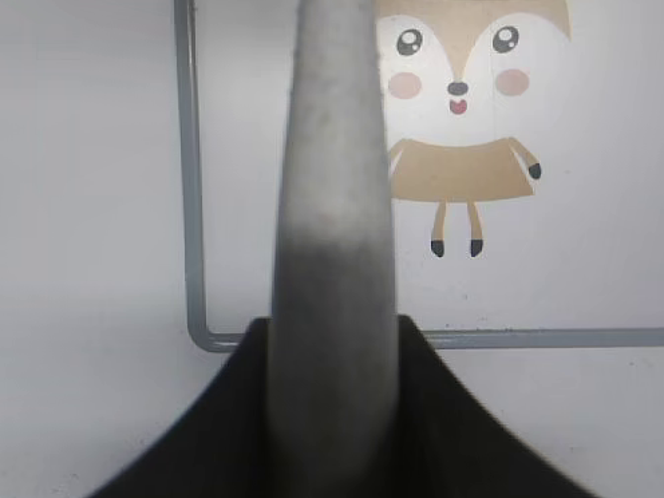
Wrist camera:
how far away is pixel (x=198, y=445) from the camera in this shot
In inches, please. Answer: 3.1 inches
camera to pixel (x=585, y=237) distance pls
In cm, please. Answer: 26.9 centimeters
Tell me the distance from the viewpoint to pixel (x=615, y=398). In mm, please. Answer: 280 millimeters
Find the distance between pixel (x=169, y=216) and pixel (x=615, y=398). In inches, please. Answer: 8.0 inches
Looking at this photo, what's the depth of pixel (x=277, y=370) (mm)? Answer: 91 millimeters
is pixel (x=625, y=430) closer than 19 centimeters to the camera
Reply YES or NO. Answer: NO
